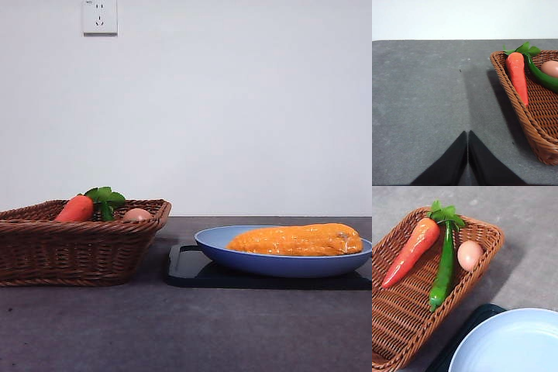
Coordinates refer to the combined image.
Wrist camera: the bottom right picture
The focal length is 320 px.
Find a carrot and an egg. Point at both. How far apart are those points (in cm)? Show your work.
Carrot: at (411, 251), depth ~ 53.8 cm
Egg: at (469, 254), depth ~ 50.7 cm
Difference in the image plane ~ 9.9 cm
Depth difference = 53.8 - 50.7 = 3.1 cm
Straight-line distance = sqrt(difference in the image plane**2 + depth difference**2) = sqrt(9.9**2 + 3.1**2) = 10.4 cm
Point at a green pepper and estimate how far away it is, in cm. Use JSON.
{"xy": [443, 269], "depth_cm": 51.3}
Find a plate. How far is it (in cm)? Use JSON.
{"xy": [536, 353], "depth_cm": 43.1}
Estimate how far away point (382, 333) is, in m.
0.49
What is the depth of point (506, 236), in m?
0.59
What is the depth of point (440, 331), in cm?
48.9
